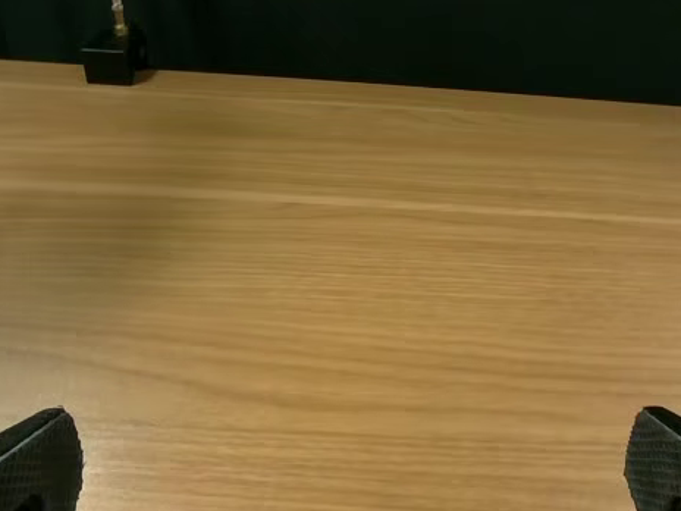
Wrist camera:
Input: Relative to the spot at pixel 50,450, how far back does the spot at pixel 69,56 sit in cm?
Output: 62 cm.
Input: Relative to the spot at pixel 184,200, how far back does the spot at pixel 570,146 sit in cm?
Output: 10 cm.
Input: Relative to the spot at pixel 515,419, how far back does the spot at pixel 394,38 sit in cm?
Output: 39 cm.
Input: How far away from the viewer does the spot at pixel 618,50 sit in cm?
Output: 65 cm.
